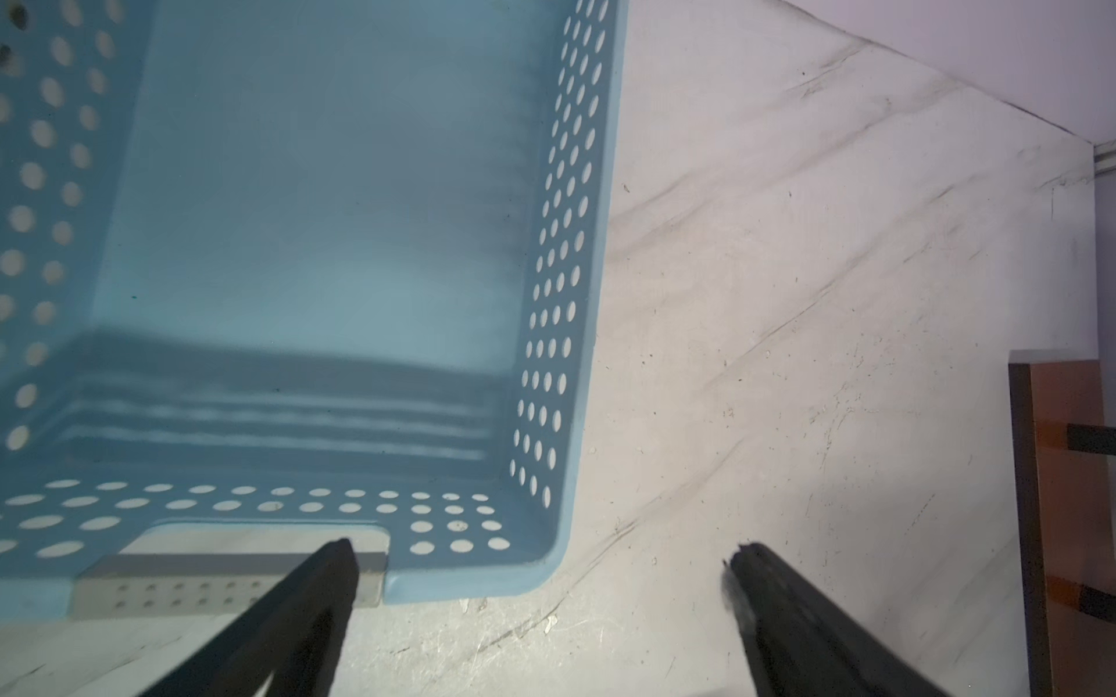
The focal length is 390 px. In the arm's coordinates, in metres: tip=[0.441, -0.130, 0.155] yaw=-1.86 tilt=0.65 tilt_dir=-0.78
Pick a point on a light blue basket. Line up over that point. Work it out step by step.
Light blue basket: at (304, 192)
Where the gripper would land: (468, 462)
Error right in the picture ≈ -0.086 m
Error up in the picture ≈ 0.134 m
Picture right, in the arm's axes = (cos(yaw), sin(yaw)) = (cos(-1.86), sin(-1.86)) = (-0.285, -0.958)
Picture up, in the arm's axes = (-sin(yaw), cos(yaw)) = (0.958, -0.285)
Move = error right * picture right + error up * picture up = -0.086 * (-0.285, -0.958) + 0.134 * (0.958, -0.285) = (0.153, 0.044) m
Target = tip + move = (0.441, -0.130) + (0.153, 0.044) = (0.594, -0.086) m
Distance to move = sqrt(0.153^2 + 0.044^2) = 0.159 m
Lined up to begin with (within 0.02 m)? 0.159 >= 0.02, so no
